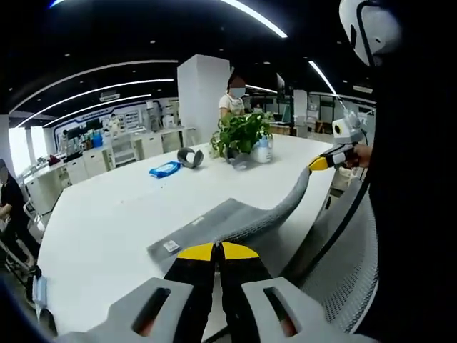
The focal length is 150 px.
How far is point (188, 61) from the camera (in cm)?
304.0
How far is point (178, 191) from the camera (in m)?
0.619
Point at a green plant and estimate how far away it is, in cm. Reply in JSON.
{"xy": [240, 131], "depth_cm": 83.3}
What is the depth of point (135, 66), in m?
2.881
